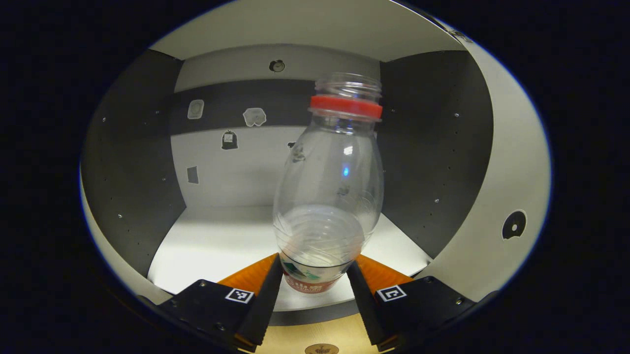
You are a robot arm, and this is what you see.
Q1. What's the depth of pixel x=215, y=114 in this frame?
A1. 25 cm

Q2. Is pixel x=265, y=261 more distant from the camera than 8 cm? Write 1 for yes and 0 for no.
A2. 1

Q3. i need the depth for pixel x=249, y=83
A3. 24 cm

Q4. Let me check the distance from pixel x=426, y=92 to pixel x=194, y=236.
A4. 54 cm

